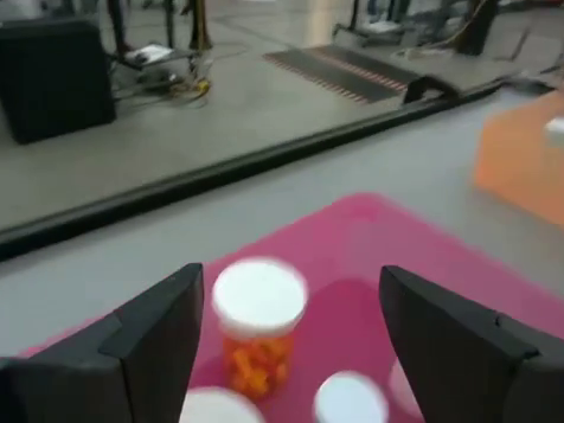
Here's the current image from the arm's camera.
Tell me the width of the cap at 260,294 in the real world. Answer in inches.

1.8

